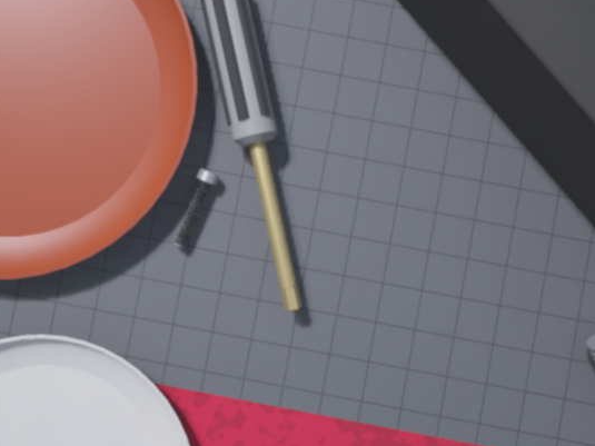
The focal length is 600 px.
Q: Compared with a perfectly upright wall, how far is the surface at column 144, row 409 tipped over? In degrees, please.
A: 74
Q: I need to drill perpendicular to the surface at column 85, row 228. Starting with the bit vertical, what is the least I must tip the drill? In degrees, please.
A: 27
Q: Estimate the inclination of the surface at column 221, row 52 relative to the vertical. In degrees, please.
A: 38
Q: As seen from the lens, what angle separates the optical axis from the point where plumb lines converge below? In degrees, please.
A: 6
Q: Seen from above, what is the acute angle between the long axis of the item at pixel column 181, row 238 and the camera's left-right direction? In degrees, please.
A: 67
